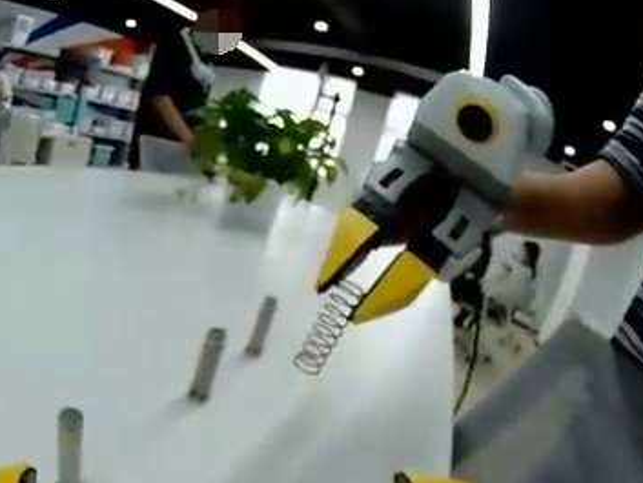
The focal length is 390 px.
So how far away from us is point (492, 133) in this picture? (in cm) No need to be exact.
21cm

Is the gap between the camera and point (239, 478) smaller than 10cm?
No

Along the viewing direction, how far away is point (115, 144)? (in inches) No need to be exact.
174in

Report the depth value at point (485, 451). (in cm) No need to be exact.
32cm

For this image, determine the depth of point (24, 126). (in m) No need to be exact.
2.04m

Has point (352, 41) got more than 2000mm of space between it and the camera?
Yes

